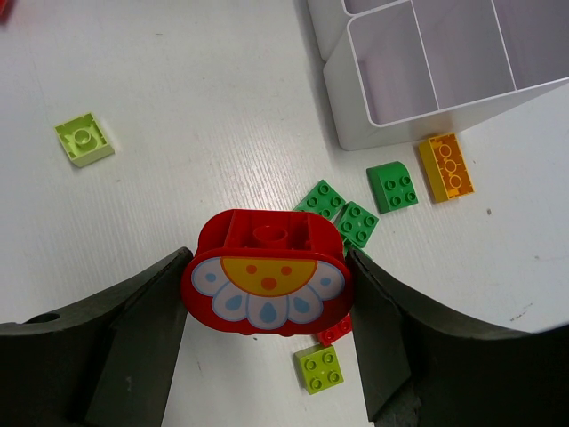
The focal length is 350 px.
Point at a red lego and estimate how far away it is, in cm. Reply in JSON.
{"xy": [268, 271], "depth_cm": 12.0}
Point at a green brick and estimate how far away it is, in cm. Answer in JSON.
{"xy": [84, 141], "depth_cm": 28.9}
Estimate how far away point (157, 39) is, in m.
0.324
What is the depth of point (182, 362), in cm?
28.8
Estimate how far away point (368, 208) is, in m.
0.341
